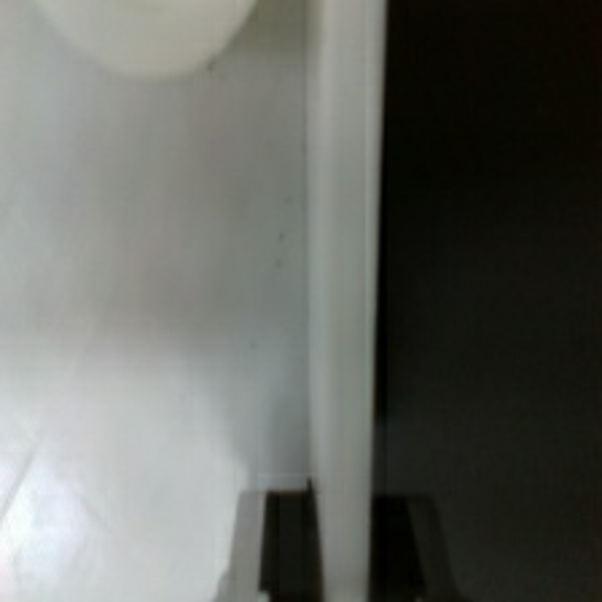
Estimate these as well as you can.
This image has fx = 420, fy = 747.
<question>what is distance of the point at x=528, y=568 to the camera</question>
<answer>approx. 13.1cm</answer>
